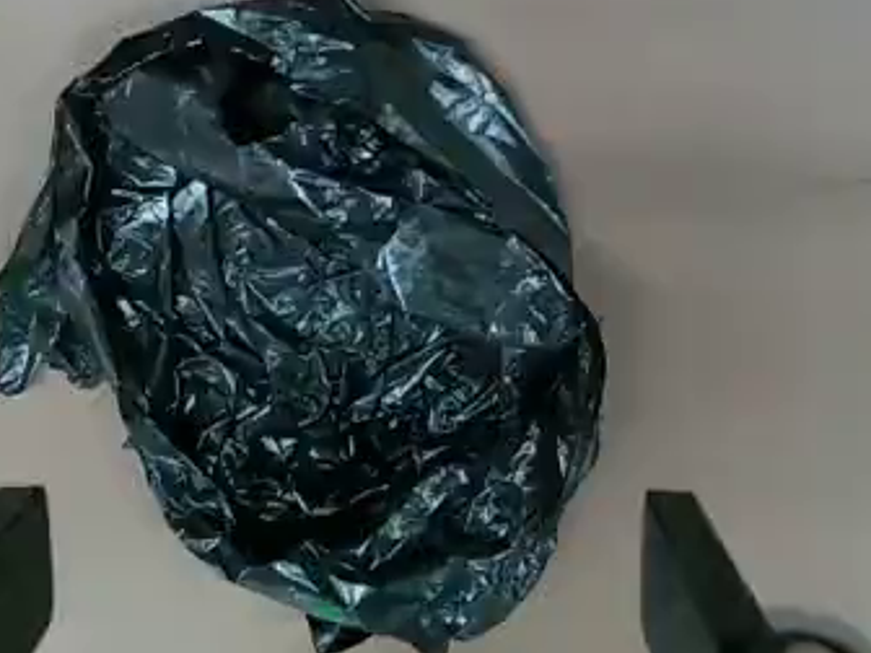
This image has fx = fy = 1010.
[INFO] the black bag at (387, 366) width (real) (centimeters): 37
